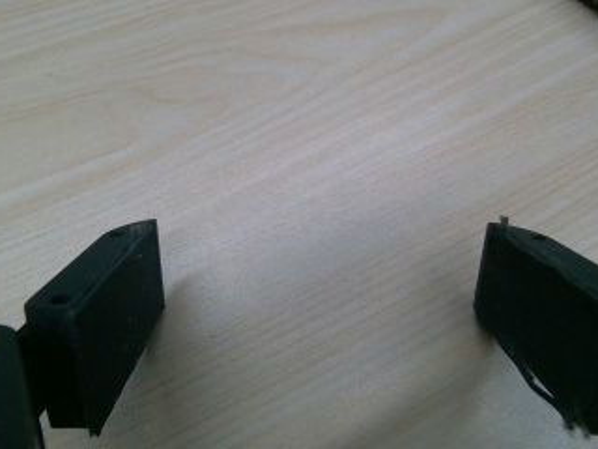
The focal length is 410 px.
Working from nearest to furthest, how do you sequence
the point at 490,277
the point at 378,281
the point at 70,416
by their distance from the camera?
the point at 70,416
the point at 490,277
the point at 378,281

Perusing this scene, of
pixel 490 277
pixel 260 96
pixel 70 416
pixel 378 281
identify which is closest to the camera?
pixel 70 416

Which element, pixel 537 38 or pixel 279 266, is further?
pixel 537 38

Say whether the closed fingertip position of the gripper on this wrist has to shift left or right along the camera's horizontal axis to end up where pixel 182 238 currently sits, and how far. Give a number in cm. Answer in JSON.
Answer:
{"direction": "left", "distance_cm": 3.8}

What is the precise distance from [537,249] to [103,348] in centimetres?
7.9

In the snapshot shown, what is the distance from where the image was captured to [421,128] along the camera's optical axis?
134 mm

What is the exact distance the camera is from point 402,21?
159 mm

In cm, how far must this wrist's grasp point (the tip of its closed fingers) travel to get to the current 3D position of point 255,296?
2.2

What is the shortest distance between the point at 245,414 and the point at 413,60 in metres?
0.129

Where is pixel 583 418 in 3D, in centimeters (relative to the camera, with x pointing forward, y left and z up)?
(6.6, -4.6, -3.1)

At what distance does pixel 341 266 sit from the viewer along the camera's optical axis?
0.363 ft

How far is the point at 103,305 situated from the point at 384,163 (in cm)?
9.1

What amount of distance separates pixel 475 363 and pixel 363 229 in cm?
4.4

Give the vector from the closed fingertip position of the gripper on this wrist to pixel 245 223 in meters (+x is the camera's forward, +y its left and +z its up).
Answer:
(0.003, 0.021, 0.008)

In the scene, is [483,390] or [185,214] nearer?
[483,390]

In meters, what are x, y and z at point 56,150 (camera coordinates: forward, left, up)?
(0.127, 0.078, 0.024)

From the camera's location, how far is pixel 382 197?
0.121m

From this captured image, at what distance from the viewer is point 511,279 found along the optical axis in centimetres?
8.2

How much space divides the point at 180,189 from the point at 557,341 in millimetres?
100

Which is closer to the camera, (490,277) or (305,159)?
(490,277)

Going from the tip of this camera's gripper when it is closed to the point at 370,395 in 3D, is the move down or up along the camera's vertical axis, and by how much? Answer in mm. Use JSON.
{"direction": "down", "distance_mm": 33}

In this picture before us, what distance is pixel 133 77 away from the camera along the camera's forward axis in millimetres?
143

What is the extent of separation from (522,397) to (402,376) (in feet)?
0.091

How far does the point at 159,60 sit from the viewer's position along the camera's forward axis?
0.483ft

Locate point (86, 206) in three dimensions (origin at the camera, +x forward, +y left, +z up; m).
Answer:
(0.118, 0.063, 0.005)

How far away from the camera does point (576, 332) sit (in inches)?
2.65

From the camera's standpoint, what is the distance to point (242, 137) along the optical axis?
0.430 ft
